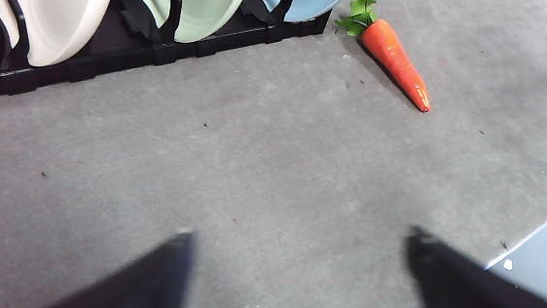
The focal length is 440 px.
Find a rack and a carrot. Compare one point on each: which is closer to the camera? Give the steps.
Rack: at (127, 40), depth ≈ 46.5 cm
Carrot: at (378, 35), depth ≈ 56.9 cm
Depths: 46.5 < 56.9
Answer: rack
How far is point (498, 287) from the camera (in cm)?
9.3
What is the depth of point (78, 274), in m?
0.323
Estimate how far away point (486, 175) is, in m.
0.514
